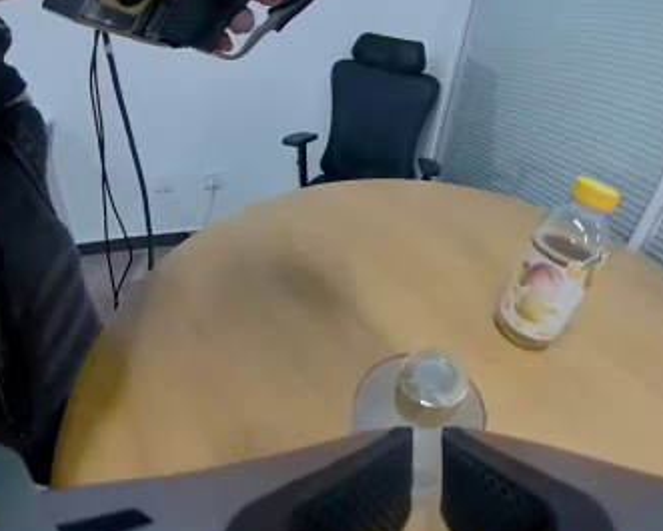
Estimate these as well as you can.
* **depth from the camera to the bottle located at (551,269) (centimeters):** 20.5
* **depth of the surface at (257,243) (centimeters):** 39.4
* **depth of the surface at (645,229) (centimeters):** 48.3
